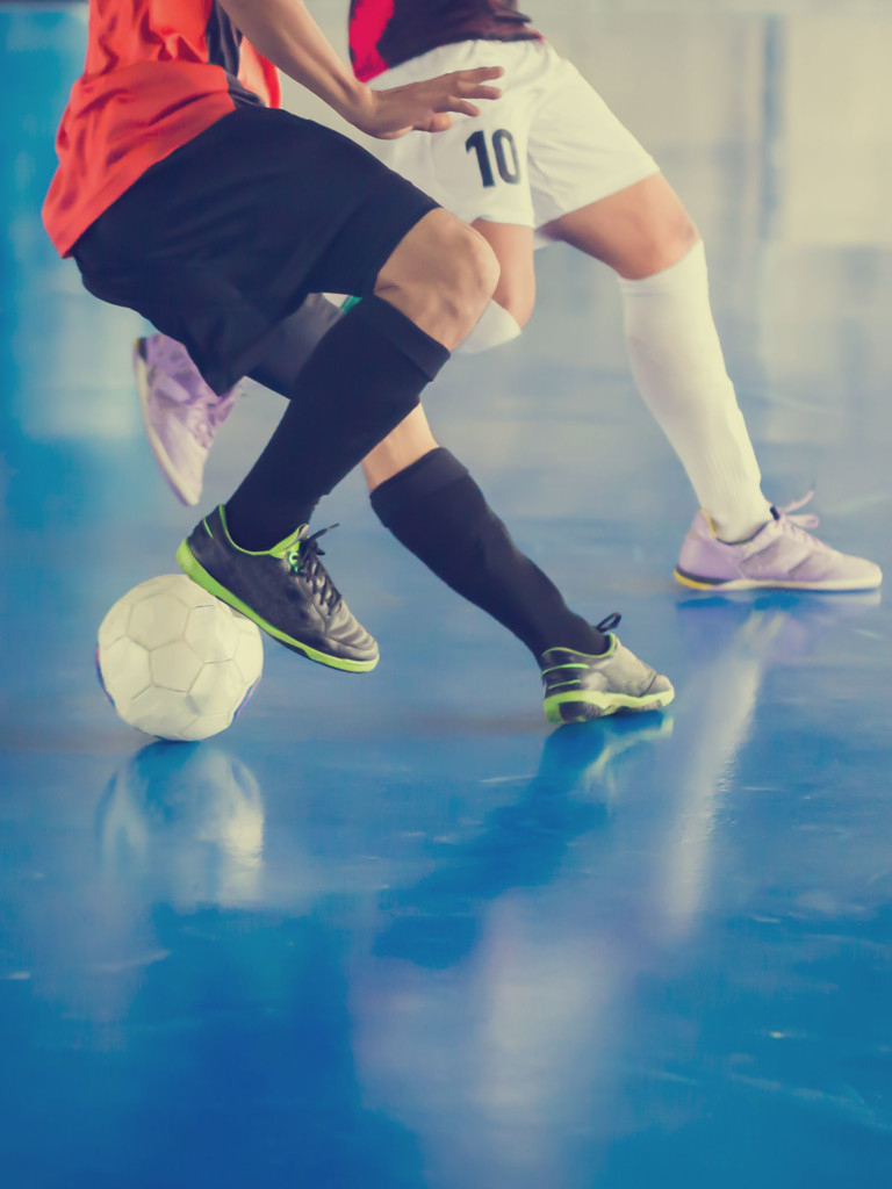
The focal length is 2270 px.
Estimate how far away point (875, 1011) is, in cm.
214.0
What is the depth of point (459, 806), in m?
2.575
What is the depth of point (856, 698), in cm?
293.2
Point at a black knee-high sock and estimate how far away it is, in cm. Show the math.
Position in the image: (333, 418)
Endpoints: (238, 542), (409, 321)
Size in pixels = √((409 - 238)² + (542 - 321)²) = 279 px
Actual size ≈ 32.6 cm
Depth = focal length × actual size / size in pixels = 2270 × 32.6 / 279 = 265.2 cm
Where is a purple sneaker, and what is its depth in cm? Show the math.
Position in the image: (771, 559)
Endpoints: (681, 554), (878, 566)
Size in pixels = √((878 - 681)² + (566 - 554)²) = 197 px
Actual size ≈ 30.7 cm
Depth = focal length × actual size / size in pixels = 2270 × 30.7 / 197 = 353.8 cm
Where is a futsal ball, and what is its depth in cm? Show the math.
Position in the image: (178, 658)
Endpoints: (112, 607), (241, 708)
Size in pixels = √((241 - 112)² + (708 - 607)²) = 164 px
Actual size ≈ 19.9 cm
Depth = focal length × actual size / size in pixels = 2270 × 19.9 / 164 = 275.4 cm
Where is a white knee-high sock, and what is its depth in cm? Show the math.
Position in the image: (693, 391)
Endpoints: (655, 275), (743, 539)
Size in pixels = √((743 - 655)² + (539 - 275)²) = 278 px
Actual size ≈ 42.5 cm
Depth = focal length × actual size / size in pixels = 2270 × 42.5 / 278 = 347.0 cm
